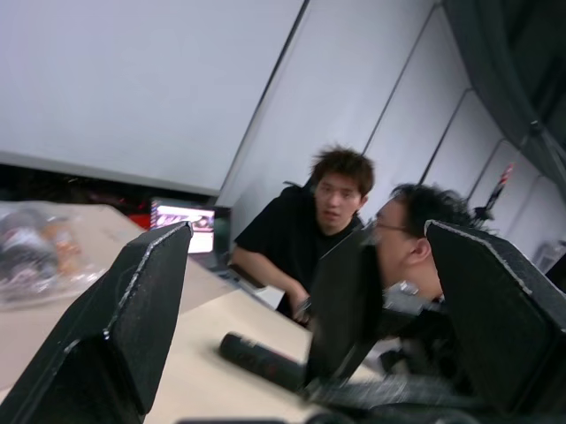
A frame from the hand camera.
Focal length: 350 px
closer one (point column 242, row 256, point column 145, row 323) = point column 145, row 323
point column 333, row 163 range from camera (inches) = 39.9
point column 210, row 342 depth (from camera) (inches) = 19.5
dist point column 317, row 191 to point column 242, row 256 (inches) = 12.5
more distant: point column 437, row 264 or point column 154, row 361 = point column 437, row 264
depth to point column 317, row 191 (inches) = 41.0
Euclidean point column 145, row 323–point column 333, row 163 (inches) = 38.3
